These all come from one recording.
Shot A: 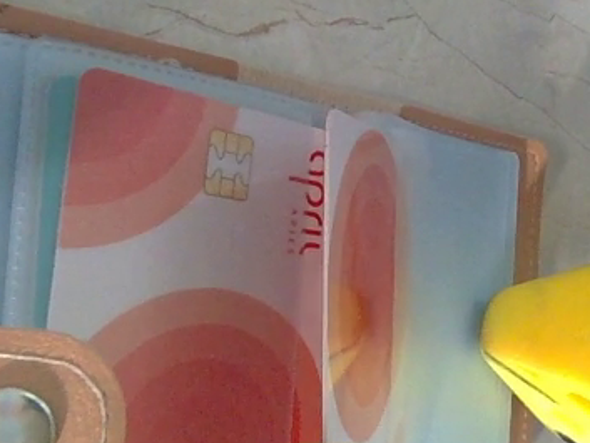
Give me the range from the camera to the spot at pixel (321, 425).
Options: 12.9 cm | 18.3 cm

12.9 cm

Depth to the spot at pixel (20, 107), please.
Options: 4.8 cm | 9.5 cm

9.5 cm

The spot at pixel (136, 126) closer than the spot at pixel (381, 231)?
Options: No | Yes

Yes

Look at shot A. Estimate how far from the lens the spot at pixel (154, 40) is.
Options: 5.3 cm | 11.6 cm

11.6 cm

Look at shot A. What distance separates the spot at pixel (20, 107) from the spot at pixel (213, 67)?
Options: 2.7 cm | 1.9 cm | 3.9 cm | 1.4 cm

3.9 cm

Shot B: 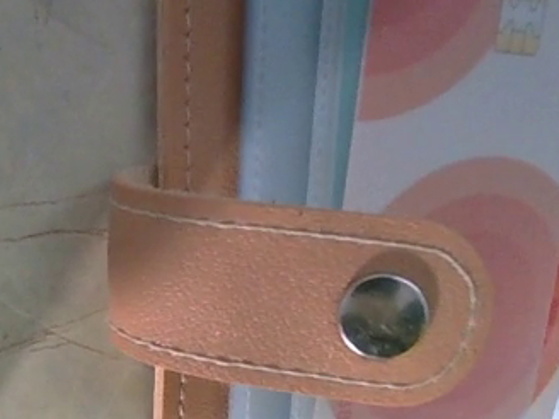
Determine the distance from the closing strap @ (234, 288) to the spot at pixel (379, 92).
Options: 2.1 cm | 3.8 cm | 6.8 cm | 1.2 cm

3.8 cm

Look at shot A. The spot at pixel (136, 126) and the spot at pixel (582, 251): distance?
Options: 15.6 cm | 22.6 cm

15.6 cm

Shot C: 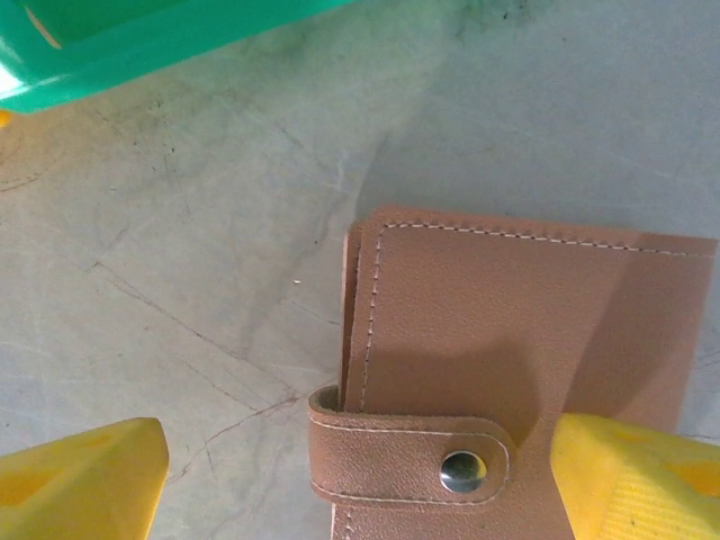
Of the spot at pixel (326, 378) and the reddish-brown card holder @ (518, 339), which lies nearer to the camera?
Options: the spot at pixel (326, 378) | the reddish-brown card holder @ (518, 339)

the reddish-brown card holder @ (518, 339)

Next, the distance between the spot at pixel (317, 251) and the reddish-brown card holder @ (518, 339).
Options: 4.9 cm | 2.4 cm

4.9 cm

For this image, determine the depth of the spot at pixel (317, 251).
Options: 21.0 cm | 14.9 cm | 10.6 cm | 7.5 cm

10.6 cm

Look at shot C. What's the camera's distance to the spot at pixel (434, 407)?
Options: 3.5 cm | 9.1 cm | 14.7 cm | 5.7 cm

9.1 cm

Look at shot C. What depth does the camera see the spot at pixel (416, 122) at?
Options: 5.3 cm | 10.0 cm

10.0 cm

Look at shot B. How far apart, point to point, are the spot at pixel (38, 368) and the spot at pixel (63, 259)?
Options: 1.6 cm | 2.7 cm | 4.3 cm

1.6 cm

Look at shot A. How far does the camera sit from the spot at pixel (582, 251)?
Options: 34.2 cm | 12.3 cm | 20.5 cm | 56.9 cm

20.5 cm

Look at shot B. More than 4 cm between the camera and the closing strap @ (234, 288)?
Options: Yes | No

Yes

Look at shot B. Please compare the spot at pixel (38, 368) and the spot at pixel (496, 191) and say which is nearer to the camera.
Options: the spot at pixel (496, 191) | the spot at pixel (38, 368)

the spot at pixel (38, 368)

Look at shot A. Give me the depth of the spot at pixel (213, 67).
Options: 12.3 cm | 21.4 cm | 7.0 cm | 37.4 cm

12.3 cm

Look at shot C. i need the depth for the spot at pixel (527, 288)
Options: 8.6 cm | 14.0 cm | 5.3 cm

8.6 cm

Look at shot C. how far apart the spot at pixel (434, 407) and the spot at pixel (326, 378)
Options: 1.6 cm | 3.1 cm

3.1 cm

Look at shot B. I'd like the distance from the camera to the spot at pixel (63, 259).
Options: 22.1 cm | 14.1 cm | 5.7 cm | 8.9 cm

8.9 cm

